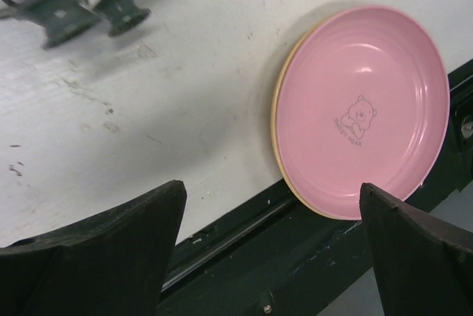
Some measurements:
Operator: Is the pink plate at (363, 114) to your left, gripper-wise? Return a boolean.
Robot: False
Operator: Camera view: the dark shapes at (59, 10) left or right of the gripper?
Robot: left
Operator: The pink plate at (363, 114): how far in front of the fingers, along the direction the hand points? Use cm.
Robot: 14.6
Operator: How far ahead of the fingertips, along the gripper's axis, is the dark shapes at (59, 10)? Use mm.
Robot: 35
